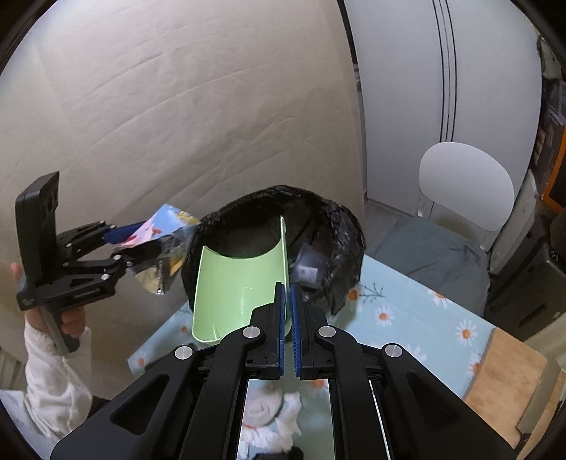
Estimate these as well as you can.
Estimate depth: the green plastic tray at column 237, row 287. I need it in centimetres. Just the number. 16.4
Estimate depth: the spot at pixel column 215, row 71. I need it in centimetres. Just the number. 35.6
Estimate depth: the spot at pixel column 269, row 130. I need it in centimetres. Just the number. 50.0
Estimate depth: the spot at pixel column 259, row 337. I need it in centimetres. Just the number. 7.6
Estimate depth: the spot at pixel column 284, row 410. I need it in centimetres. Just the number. 27.1
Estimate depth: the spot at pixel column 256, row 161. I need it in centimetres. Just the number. 51.3
